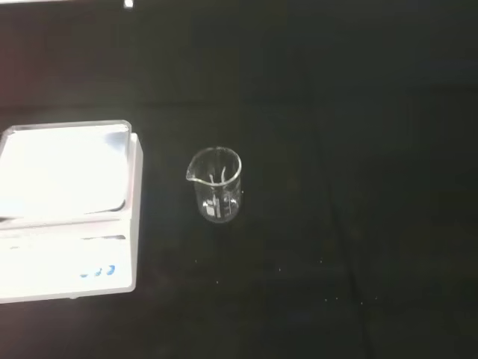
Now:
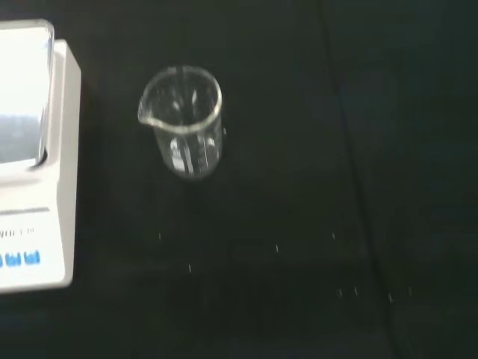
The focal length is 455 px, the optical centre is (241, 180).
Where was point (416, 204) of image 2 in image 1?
[379, 243]
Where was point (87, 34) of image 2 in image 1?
[148, 127]
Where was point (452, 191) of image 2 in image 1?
[406, 234]
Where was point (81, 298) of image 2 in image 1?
[140, 302]
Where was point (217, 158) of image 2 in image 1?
[237, 208]
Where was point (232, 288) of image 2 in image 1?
[246, 298]
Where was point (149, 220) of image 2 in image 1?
[188, 251]
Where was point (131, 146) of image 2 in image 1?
[177, 201]
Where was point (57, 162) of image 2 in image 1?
[130, 207]
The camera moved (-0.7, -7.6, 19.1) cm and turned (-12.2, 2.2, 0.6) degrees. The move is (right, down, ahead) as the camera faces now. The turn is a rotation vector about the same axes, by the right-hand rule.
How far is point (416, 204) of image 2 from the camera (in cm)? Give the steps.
Match in image 1: (379, 243)
Lens distortion: small
Corrected for the turn = (379, 243) rotated by (12.2, -2.2, -0.6) degrees = (359, 144)
Shift in y = 144 - 204 = -60 px
Pixels from centre = 144 - 180 = -36 px
Depth = (focal length · move down - pixels from centre · move ahead) / shift = (455 · (-7.6) - (-36) · 19.1) / (-60) = (-3458 - (-687.6)) / (-60) = -2770.4 / (-60) = 46.2 cm
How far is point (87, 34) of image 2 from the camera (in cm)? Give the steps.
Match in image 1: (148, 127)
Lens distortion: small
Corrected for the turn = (148, 127) rotated by (12.2, -2.2, -0.6) degrees = (123, 25)
Shift in x = 123 - 87 = 36 px
Pixels from centre = 123 - 241 = -118 px
Depth = (focal length · move right - pixels from centre · move ahead) / shift = (455 · (-0.7) - (-118) · 19.1) / 36 = (-318.5 - (-2253.8)) / 36 = 1935.3 / 36 = 53.8 cm
